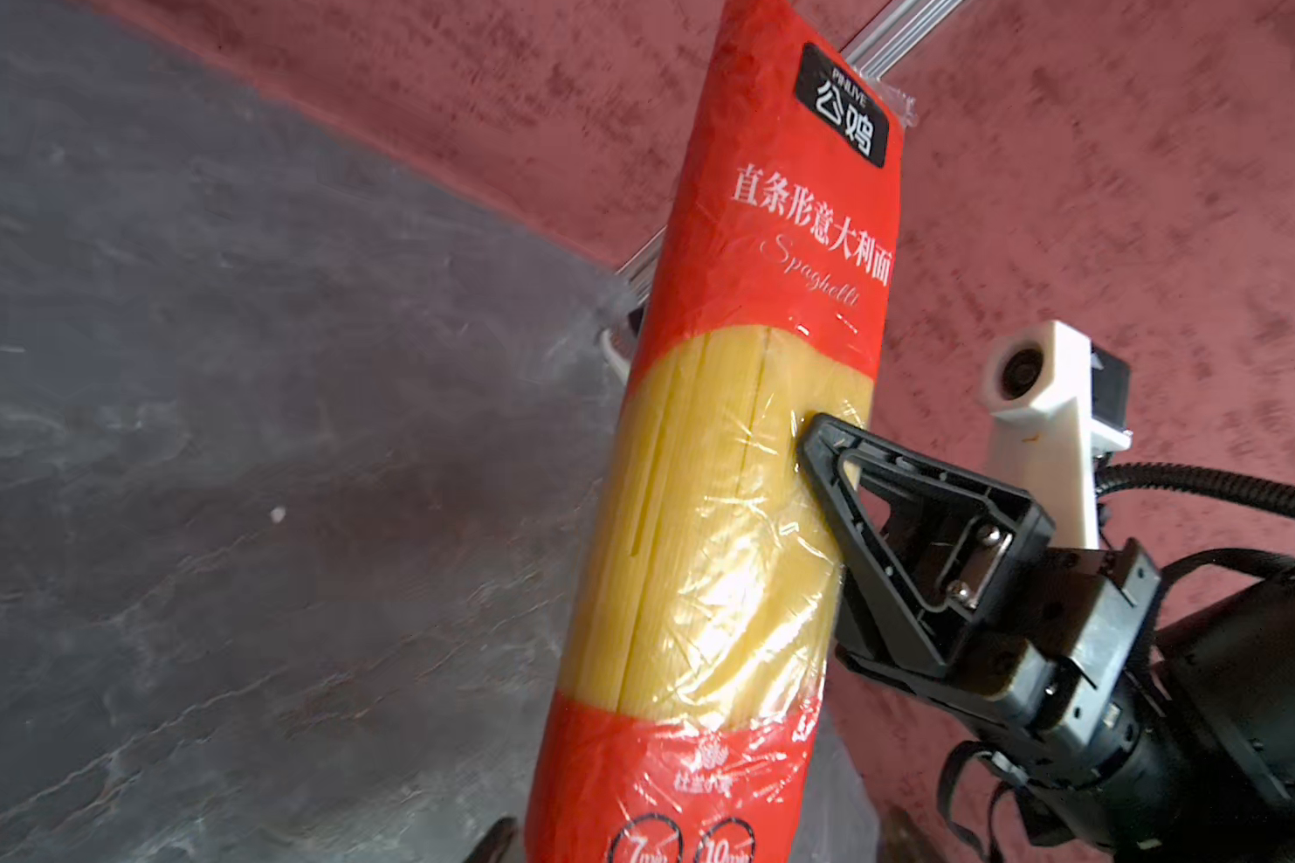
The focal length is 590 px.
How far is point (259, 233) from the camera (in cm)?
32.5
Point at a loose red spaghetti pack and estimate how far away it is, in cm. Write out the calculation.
Position in the image: (731, 531)
Edge pixels: (606, 486), (829, 533)
Apparent size = √((829 − 606)² + (533 − 486)²) = 228 px
True size ≈ 6.9 cm
Distance from the camera = focal length × true size / apparent size = 590 × 6.9 / 228 = 17.9 cm
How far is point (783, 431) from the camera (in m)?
0.176
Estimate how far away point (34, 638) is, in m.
0.187
